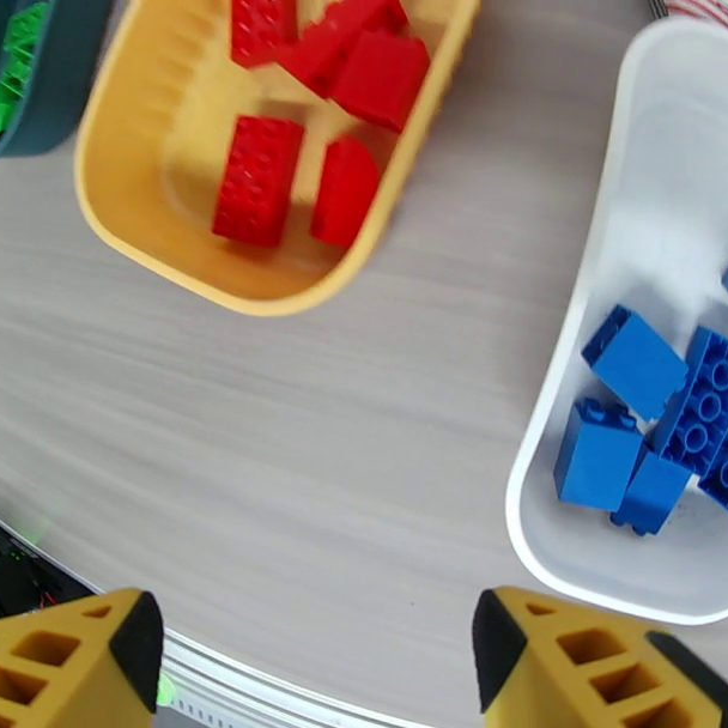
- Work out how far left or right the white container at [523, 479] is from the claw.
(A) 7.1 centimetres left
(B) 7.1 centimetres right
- B
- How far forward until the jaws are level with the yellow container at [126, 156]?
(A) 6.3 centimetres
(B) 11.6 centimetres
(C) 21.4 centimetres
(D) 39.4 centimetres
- C
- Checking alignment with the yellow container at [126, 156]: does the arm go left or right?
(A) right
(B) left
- B
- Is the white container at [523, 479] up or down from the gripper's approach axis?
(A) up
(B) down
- B
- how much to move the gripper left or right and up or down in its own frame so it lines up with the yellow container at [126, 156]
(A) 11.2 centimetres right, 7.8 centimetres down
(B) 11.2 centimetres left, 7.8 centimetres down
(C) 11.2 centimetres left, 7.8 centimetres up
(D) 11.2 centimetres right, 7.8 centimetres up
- C
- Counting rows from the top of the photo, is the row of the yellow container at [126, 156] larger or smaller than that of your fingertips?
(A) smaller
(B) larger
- A
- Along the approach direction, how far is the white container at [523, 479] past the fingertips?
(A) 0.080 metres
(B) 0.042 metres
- A
